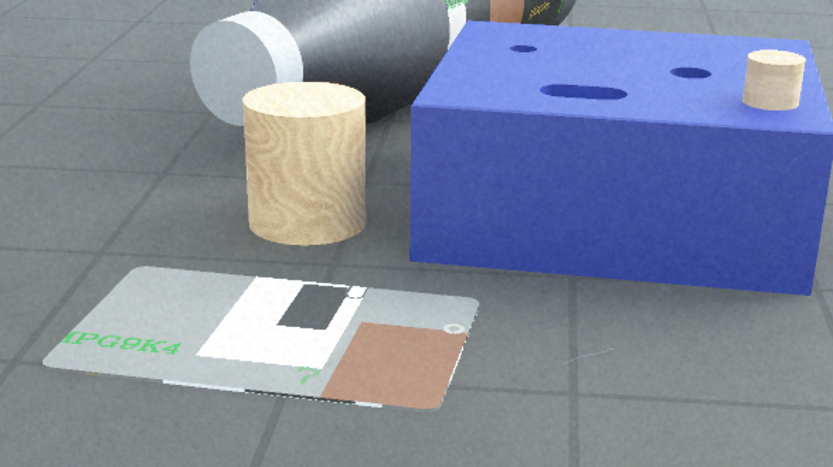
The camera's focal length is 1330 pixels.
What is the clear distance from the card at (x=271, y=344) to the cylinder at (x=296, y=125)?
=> 2.3 centimeters
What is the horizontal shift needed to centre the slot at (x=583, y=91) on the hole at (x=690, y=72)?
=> 3.5 centimeters
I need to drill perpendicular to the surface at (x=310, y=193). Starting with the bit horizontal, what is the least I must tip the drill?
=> 0 degrees
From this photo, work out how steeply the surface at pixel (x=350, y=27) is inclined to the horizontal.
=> 67 degrees
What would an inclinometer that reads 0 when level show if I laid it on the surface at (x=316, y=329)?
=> 0 degrees
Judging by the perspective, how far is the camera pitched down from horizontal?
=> 22 degrees
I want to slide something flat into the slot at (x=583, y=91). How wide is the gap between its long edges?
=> 1.1 centimeters
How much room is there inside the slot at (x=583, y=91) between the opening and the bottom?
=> 0.3 centimeters
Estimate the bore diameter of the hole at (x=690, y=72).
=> 1.1 centimeters
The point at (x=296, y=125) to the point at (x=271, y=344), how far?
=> 6.6 centimeters
